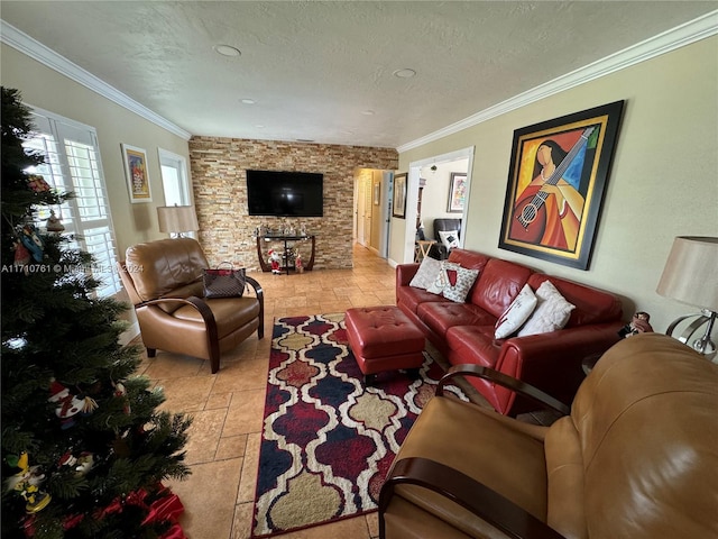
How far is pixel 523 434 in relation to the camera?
1.27 m

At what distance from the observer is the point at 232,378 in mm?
2328

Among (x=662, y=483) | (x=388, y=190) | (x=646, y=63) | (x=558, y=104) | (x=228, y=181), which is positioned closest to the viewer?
(x=662, y=483)

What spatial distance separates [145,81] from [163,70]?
0.41 metres

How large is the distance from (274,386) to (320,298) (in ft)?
6.65

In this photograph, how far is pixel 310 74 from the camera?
2.32 metres

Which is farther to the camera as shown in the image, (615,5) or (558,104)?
(558,104)

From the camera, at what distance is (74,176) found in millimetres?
2273

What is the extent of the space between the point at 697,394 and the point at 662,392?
0.22 feet

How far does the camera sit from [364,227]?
8.53 metres

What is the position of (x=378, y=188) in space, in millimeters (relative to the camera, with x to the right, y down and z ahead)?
(493, -2043, 7137)

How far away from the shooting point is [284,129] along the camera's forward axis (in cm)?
424

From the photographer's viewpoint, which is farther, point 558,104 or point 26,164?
point 558,104

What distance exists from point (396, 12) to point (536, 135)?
5.89ft

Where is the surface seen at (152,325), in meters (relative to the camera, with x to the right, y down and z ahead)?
(-1.78, 0.48, 2.45)

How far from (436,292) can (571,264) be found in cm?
120

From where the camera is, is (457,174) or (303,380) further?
(457,174)

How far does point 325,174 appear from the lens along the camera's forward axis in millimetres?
5504

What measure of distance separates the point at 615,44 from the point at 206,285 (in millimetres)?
3588

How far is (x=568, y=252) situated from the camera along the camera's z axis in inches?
93.5

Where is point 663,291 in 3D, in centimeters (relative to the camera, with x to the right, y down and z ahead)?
(145, 10, 136)

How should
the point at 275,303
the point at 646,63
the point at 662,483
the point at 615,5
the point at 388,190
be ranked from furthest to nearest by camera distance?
1. the point at 388,190
2. the point at 275,303
3. the point at 646,63
4. the point at 615,5
5. the point at 662,483

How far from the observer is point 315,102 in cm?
300
